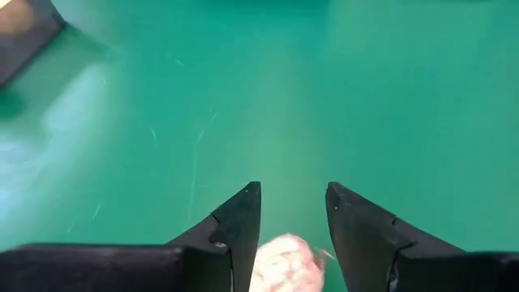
Query: How big is the gap between the gripper tips and the garlic bulb at 280,265 in centimeters?
Result: Roughly 5.3 centimetres.
